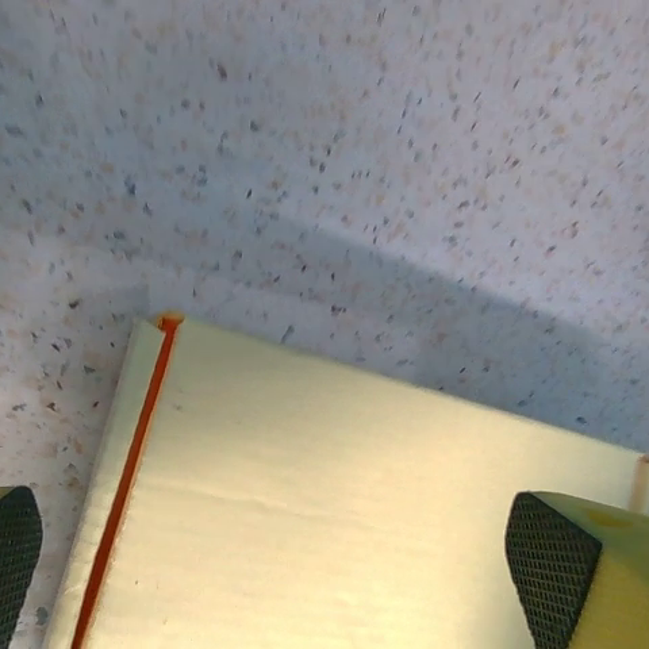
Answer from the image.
The gap between the jaw tips and the box located at (360,500) is about 3.7 centimeters.
